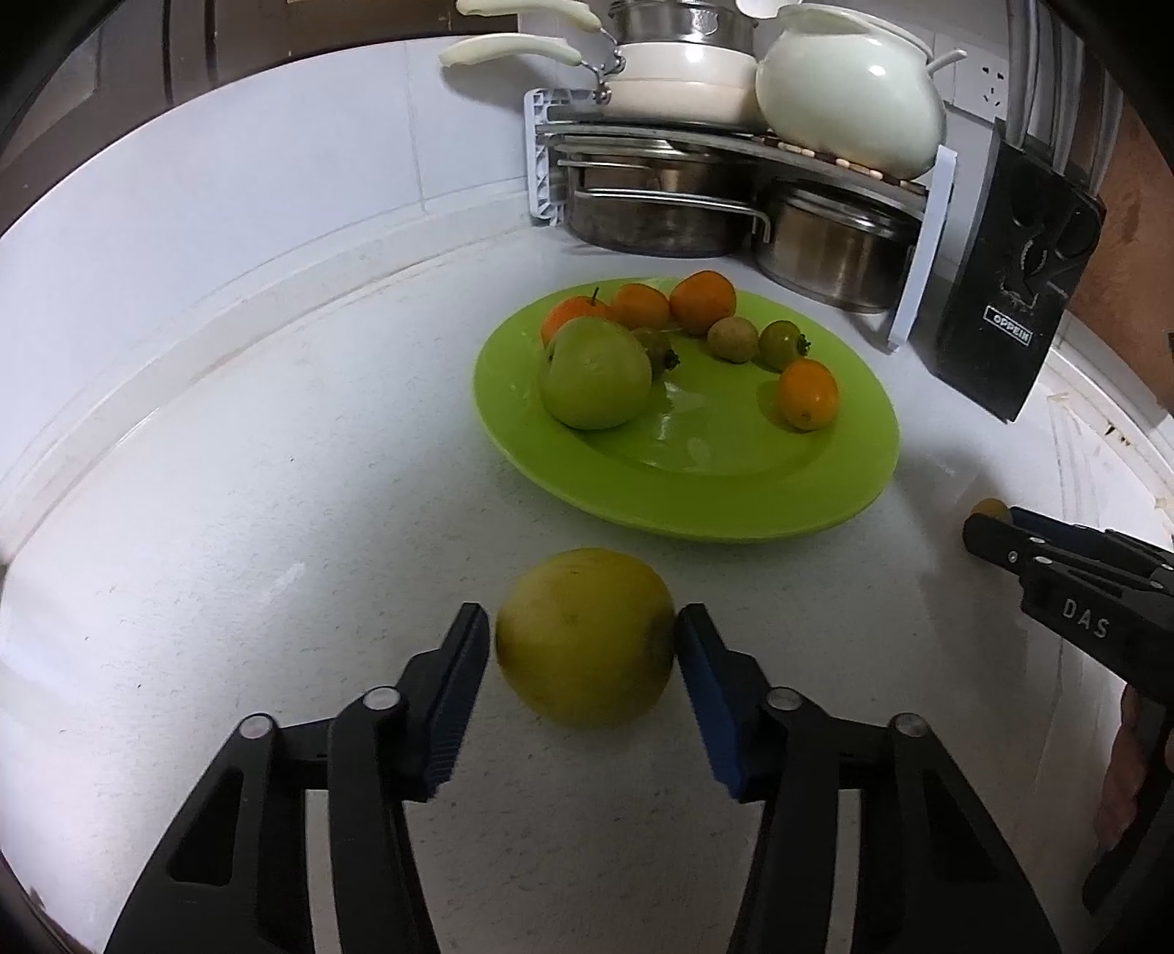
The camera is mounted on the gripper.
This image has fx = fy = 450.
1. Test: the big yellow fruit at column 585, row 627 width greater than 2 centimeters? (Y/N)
Y
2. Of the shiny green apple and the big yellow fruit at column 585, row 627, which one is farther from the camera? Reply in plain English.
Of the two, the big yellow fruit at column 585, row 627 and the shiny green apple, the farther is the shiny green apple.
